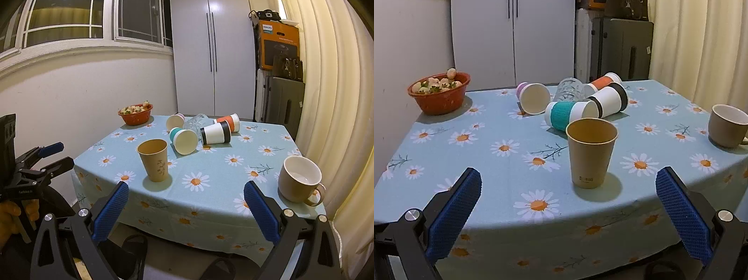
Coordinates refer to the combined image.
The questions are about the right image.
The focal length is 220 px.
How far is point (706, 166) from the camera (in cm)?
33.9
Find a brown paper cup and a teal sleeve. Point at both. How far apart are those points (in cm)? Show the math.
Brown paper cup: pixel (591, 151), depth ≈ 26.9 cm
Teal sleeve: pixel (561, 115), depth ≈ 42.1 cm
Difference in the image plane ≈ 5.9 cm
Depth difference = 42.1 - 26.9 = 15.2 cm
Total distance = sqrt(difference in the image plane^2 + depth difference^2) = sqrt(5.9^2 + 15.2^2) = 16.3 cm
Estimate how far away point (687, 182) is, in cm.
30.8
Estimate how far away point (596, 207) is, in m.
0.27
